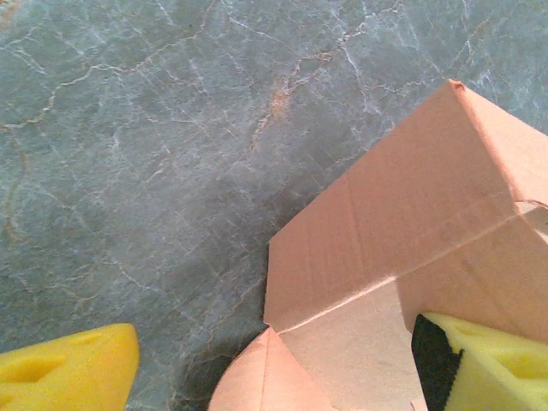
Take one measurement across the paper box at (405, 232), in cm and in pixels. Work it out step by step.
Actual size ~ 6.5 cm
Opposite edges: (349, 169), (488, 326)
Apparent size = sqrt((488 - 349)**2 + (326 - 169)**2) = 210 px
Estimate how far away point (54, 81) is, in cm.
12.3
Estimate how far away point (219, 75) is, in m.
0.16
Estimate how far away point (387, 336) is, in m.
0.11
